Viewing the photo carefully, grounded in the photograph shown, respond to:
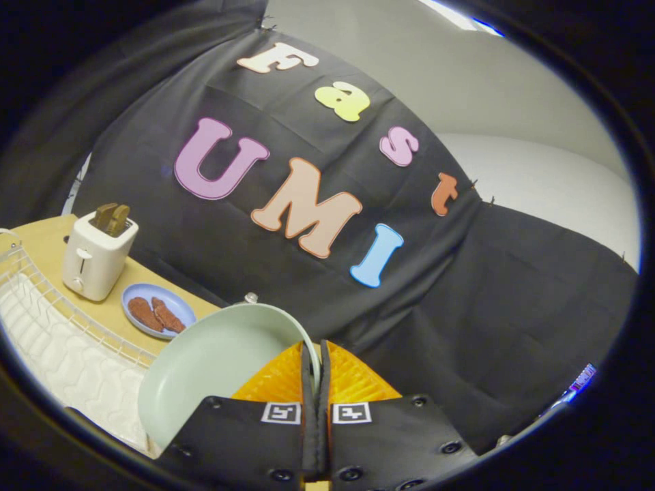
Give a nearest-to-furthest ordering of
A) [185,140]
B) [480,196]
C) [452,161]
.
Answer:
[185,140], [452,161], [480,196]

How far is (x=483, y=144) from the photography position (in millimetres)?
1749

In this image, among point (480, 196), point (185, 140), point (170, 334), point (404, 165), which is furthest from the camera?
point (480, 196)

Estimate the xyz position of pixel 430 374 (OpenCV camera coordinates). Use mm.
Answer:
(493, 681, 801)

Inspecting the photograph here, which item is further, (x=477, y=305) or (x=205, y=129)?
(x=477, y=305)

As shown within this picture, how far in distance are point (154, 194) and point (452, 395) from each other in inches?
61.08

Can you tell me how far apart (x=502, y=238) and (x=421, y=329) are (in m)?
0.779

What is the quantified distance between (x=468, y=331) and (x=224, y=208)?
1.226 m

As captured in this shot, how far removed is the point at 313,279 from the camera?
2.936 feet

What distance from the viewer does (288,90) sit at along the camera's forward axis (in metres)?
0.702

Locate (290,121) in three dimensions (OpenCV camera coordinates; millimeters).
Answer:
(-135, -560, 738)

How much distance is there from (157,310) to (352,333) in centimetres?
85.2

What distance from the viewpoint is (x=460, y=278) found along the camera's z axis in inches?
41.80

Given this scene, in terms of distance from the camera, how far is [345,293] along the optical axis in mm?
957

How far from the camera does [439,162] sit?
1070 millimetres

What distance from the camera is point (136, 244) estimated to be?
60.9 cm

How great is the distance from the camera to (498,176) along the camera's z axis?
55.77 inches

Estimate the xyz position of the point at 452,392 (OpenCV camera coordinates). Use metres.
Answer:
(0.584, 0.750, 0.672)

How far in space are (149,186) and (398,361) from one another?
1401mm

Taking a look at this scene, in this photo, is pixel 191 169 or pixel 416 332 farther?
pixel 416 332

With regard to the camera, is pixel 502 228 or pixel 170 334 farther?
pixel 502 228

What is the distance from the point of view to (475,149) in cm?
177.0

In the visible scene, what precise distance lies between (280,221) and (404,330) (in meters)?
0.874
